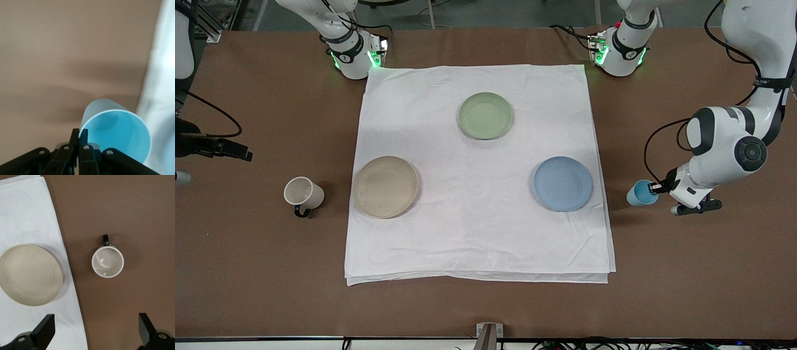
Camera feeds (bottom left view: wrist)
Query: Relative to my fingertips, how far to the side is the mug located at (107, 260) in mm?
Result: right by 19 millimetres
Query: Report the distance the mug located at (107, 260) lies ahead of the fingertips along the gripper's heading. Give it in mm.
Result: 341 millimetres
